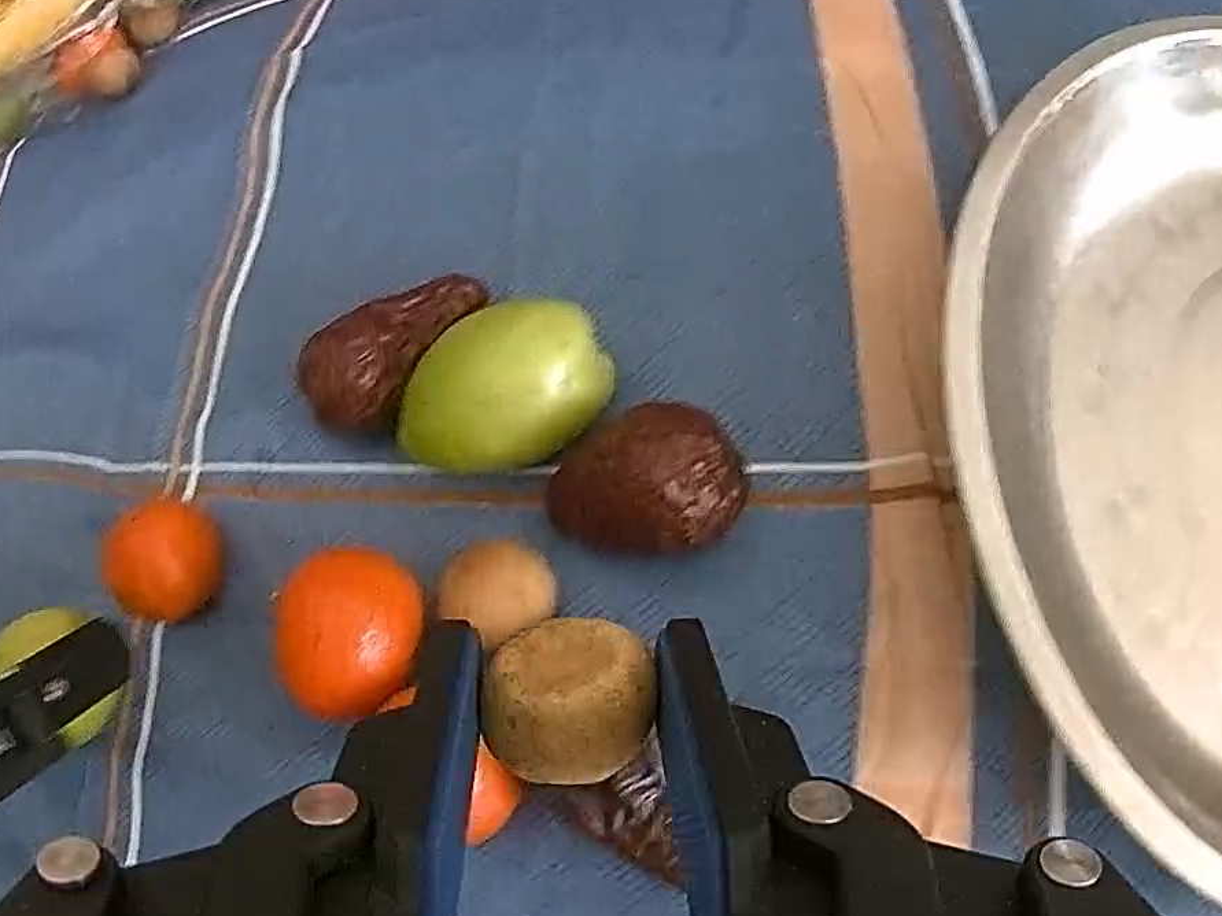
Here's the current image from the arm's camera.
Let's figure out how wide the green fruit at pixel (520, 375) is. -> 51 mm
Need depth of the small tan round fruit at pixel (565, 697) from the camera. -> 100 mm
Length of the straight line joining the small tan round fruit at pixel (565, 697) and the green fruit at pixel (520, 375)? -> 92 mm
